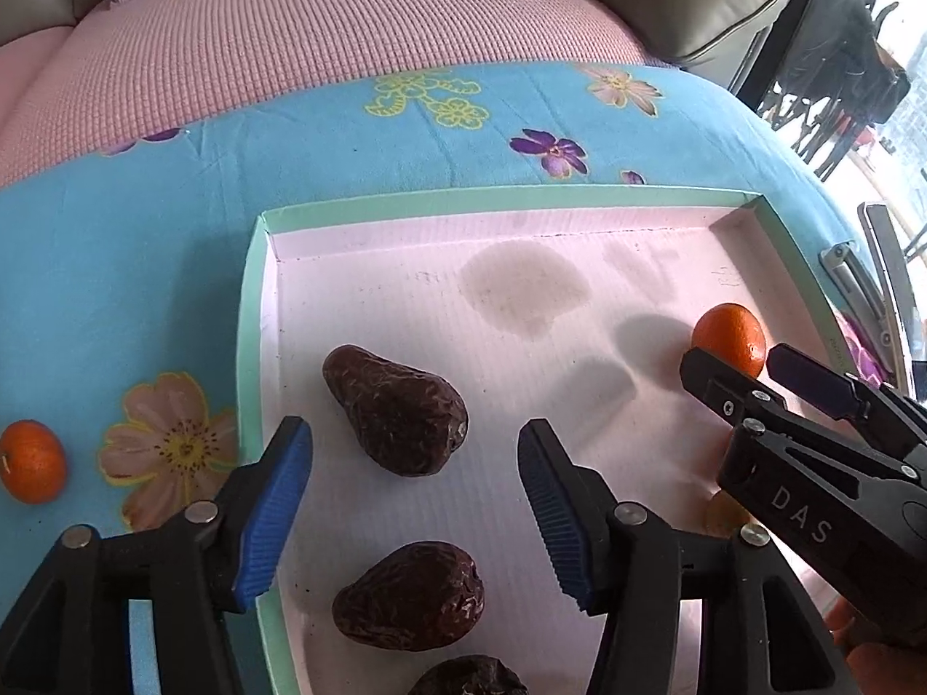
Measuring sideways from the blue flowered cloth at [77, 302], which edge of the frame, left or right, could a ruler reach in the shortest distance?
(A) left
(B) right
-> A
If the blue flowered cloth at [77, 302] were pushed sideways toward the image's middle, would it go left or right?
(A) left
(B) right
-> B
